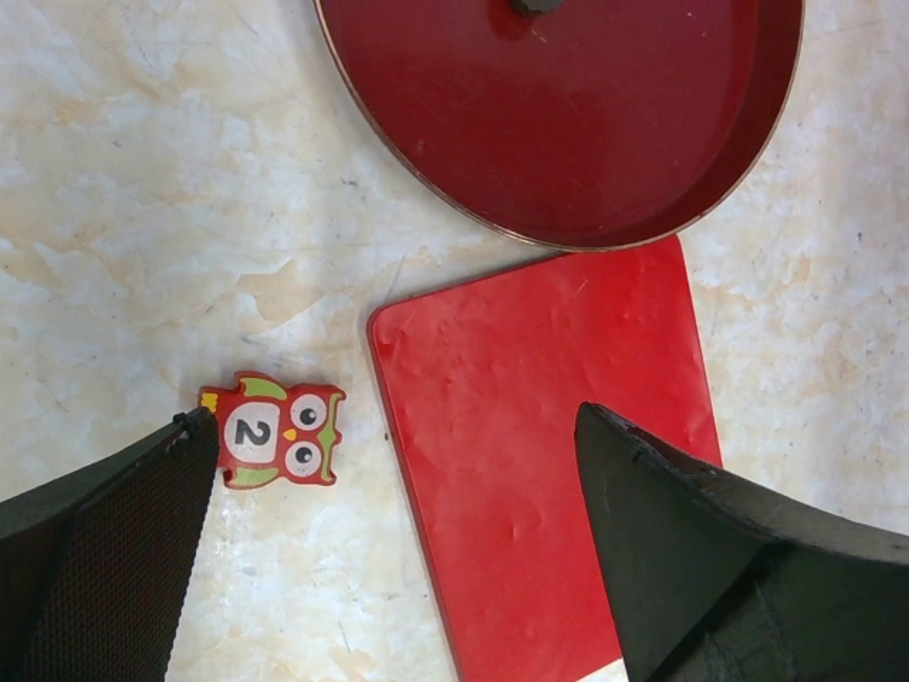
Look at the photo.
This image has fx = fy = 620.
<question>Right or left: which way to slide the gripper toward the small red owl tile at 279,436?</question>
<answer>left</answer>
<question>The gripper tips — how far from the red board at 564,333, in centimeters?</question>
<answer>22.6</answer>
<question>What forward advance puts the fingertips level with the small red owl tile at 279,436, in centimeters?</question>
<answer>7.3</answer>
